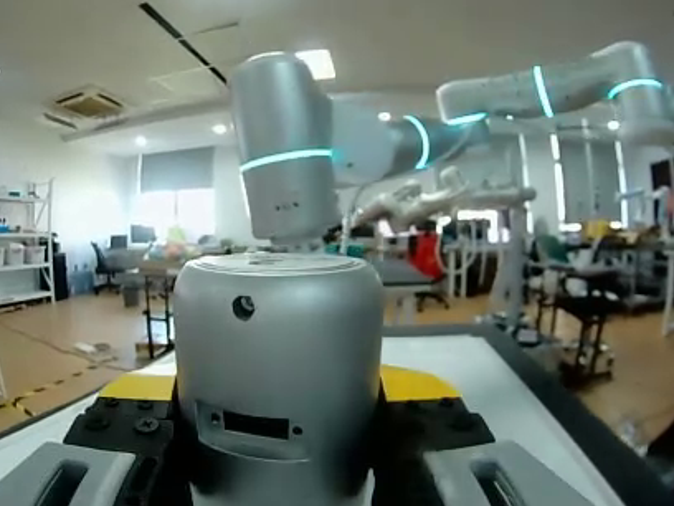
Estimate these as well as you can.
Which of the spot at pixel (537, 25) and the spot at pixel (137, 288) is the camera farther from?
the spot at pixel (137, 288)
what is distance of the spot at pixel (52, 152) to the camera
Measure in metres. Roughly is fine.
3.7 meters
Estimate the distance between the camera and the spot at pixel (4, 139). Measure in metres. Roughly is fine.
2.9 meters
